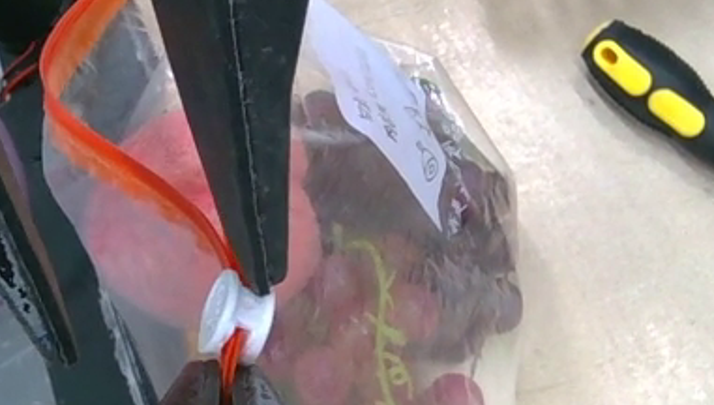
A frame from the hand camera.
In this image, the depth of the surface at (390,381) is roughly 10.5 in.
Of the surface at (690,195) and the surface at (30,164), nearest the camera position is the surface at (690,195).
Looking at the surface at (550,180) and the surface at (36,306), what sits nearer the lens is the surface at (36,306).
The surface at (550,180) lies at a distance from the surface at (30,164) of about 11.3 in.
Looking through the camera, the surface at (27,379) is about 16.9 in away.
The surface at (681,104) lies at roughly 13.9 in from the camera.
